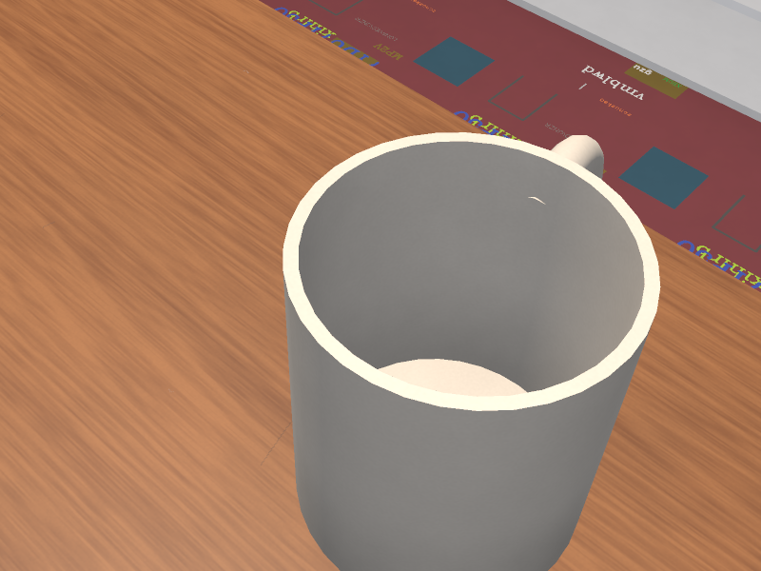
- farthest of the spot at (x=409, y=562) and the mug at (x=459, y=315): mug at (x=459, y=315)
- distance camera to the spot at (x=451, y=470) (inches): 7.4
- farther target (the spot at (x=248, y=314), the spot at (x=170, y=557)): spot at (x=248, y=314)
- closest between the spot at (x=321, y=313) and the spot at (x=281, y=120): spot at (x=321, y=313)
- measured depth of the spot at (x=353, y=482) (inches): 8.0
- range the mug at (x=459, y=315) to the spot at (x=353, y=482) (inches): 2.8
